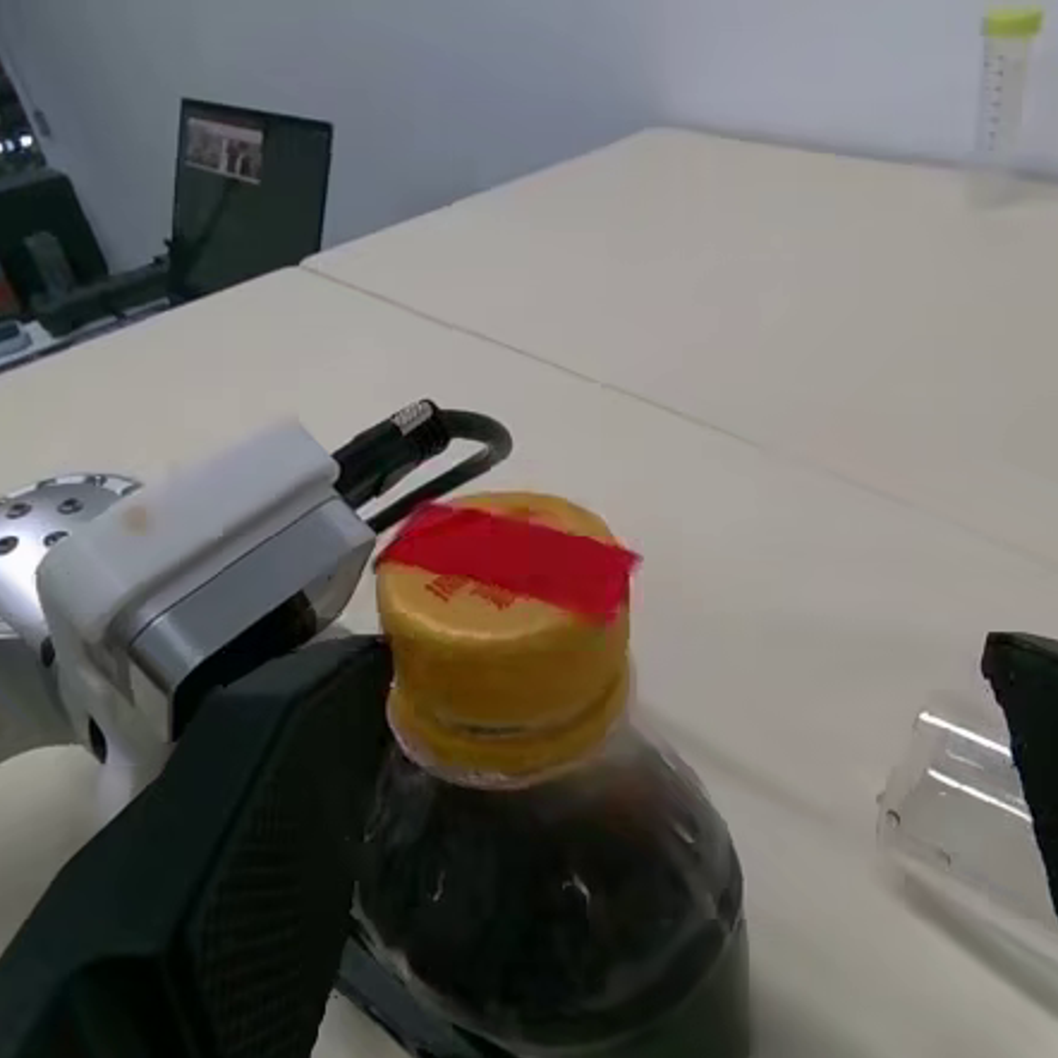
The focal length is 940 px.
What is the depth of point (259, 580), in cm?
13.8
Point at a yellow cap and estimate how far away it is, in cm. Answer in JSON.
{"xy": [503, 628], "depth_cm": 9.1}
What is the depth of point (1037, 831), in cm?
9.4
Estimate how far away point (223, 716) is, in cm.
7.4
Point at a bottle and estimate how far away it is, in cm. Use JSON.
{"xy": [546, 898], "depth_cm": 11.1}
